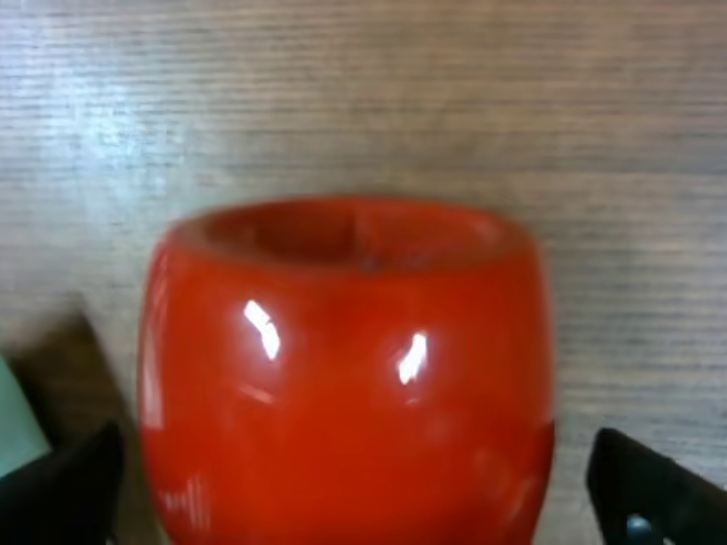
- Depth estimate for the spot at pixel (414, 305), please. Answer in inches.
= 2.8
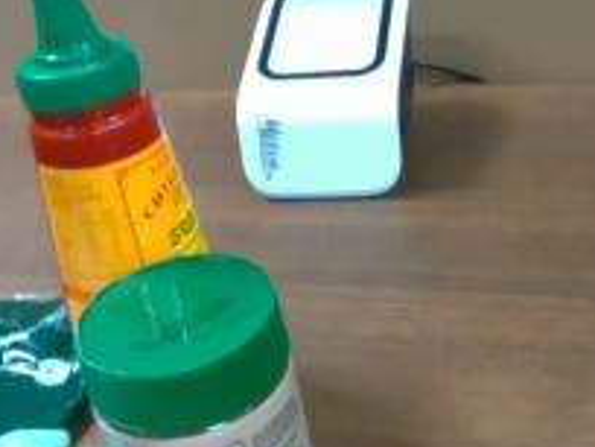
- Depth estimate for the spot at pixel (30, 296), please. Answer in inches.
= 18.5
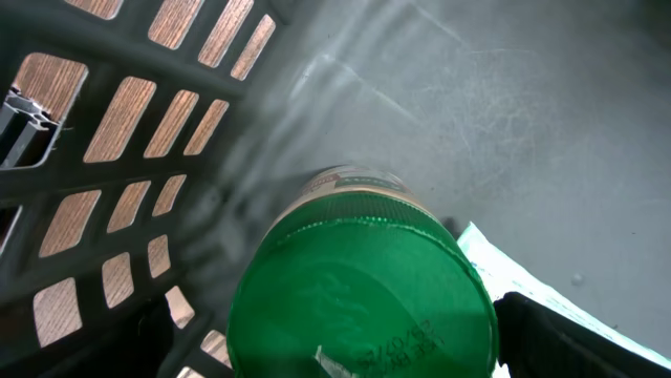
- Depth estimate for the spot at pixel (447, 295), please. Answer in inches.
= 2.9
